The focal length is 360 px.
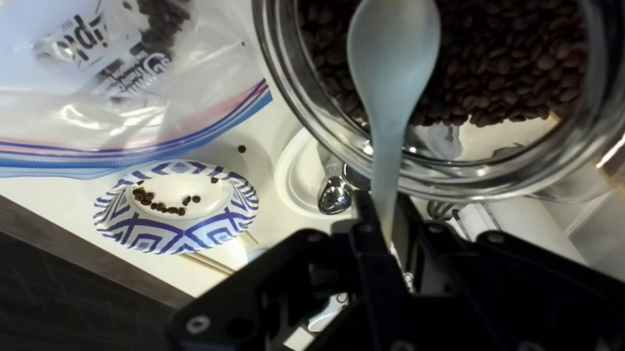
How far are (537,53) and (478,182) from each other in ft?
0.232

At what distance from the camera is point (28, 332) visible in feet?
8.506

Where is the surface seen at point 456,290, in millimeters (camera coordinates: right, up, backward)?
(36, -29, -93)

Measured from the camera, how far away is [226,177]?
1.063 ft

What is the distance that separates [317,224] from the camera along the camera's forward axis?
20.50 inches

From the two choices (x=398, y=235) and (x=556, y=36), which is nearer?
(x=398, y=235)

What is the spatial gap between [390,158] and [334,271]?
0.186 feet

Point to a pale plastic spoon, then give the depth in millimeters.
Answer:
(393, 53), 143 millimeters

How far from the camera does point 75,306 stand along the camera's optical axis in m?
2.470

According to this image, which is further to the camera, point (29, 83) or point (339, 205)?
point (339, 205)

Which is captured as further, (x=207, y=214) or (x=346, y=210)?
(x=346, y=210)

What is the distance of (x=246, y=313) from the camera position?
8.7 centimetres

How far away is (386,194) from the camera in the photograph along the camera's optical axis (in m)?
0.155

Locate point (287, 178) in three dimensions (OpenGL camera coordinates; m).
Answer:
(-0.030, -0.002, -0.388)

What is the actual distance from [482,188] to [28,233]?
2.179 metres

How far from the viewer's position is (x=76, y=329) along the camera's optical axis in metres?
2.776

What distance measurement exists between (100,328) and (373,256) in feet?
11.549

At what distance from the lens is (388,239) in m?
0.155
